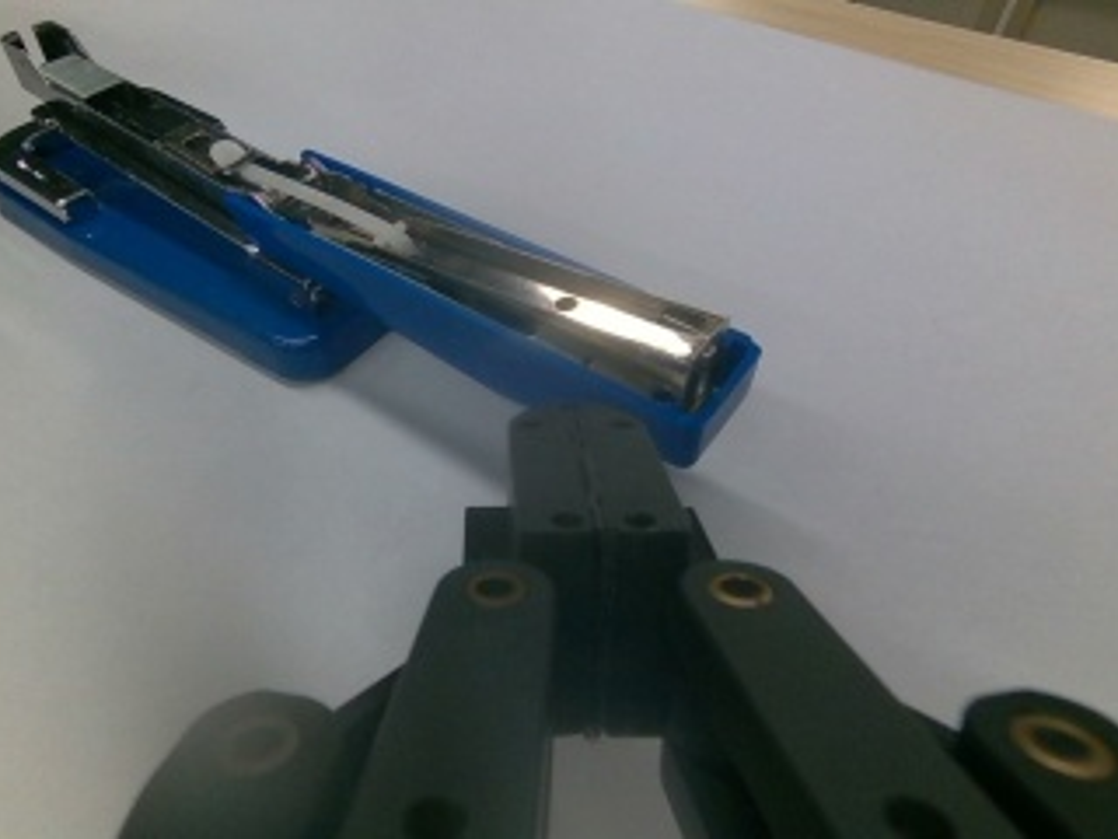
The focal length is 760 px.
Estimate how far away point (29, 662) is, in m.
0.128
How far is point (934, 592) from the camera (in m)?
0.133
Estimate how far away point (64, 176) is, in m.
0.199
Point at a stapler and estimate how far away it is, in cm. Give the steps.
Location: (288, 253)
Edge pixels: (303, 379), (389, 184)
Size in the image = sqrt((389 - 303)^2 + (379 - 184)^2) = 213 px
Physical size: about 4.6 cm
Depth = focal length * physical size / size in the image = 760 * 4.6 / 213 = 16.4 cm
